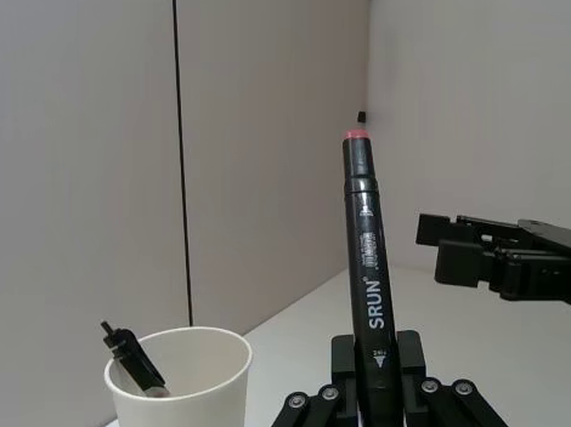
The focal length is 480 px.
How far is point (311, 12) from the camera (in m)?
0.64
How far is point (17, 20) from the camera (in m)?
0.32
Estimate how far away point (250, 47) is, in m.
0.54
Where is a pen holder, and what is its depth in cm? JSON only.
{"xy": [186, 404], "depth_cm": 26.5}
